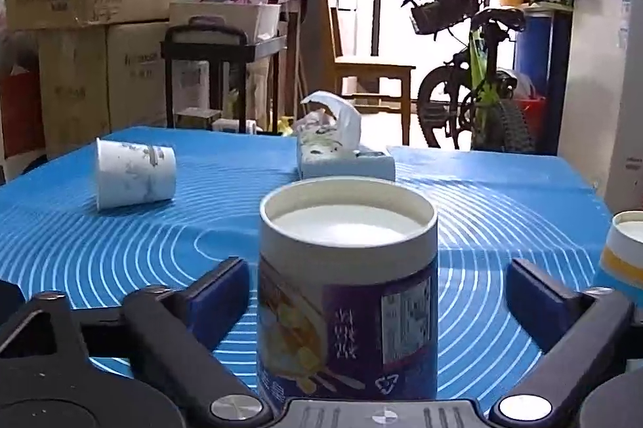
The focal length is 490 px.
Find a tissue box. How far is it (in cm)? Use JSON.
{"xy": [318, 161], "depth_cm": 45.0}
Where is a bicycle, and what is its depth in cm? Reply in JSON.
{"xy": [442, 10], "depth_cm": 154.0}
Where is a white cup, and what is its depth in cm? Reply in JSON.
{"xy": [132, 173], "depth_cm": 40.9}
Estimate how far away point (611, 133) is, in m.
1.384
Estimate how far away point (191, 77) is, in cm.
114.7
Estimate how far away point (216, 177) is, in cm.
52.6
